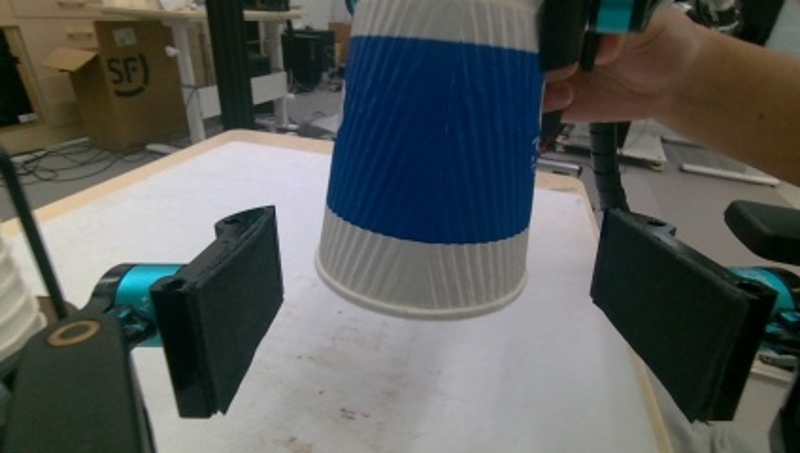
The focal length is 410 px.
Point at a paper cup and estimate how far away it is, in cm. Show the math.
Location: (423, 250)
Endpoints: (337, 146), (534, 164)
Apparent span = sqrt((534 - 337)**2 + (164 - 146)**2) = 198 px
Actual span ~ 5.8 cm
Distance = focal length * actual span / apparent span = 410 * 5.8 / 198 = 12.0 cm
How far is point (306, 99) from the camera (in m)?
3.539
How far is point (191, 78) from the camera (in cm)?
199.5
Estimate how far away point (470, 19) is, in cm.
9.7
